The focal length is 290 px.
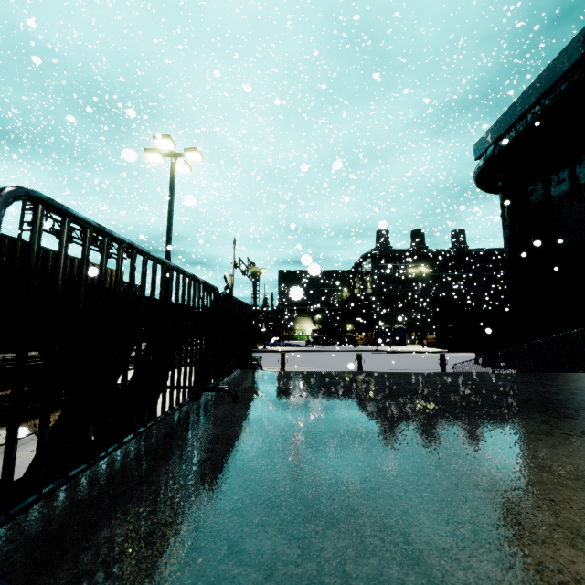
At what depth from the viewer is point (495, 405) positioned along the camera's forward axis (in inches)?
96.2

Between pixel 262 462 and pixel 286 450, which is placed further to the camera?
pixel 286 450

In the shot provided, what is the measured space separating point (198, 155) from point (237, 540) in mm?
14346

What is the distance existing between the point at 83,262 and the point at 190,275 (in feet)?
3.05

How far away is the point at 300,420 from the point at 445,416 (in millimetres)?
1062

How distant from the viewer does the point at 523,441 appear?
5.37ft

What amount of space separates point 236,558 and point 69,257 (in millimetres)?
9613

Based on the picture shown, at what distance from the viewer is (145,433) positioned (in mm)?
1740

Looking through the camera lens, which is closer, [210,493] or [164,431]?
[210,493]

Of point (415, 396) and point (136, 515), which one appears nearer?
point (136, 515)

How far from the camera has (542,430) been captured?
1.84 m

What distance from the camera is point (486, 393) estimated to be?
291cm

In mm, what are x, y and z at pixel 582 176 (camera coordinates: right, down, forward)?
(9302, -3706, 9375)

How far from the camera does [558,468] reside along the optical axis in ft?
4.33

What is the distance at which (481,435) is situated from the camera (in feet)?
5.69

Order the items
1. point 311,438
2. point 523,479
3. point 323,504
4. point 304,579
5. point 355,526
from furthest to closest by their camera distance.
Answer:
point 311,438
point 523,479
point 323,504
point 355,526
point 304,579

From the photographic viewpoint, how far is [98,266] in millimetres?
9234

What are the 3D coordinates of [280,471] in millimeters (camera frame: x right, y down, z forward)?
(-54, 785, 1284)

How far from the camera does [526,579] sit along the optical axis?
0.73 metres

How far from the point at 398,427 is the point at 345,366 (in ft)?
58.3

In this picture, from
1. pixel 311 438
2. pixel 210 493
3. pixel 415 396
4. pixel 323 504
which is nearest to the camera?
pixel 323 504

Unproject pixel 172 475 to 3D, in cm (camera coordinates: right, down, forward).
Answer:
(-51, 78, 124)

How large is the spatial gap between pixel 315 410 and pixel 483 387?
86.0 inches
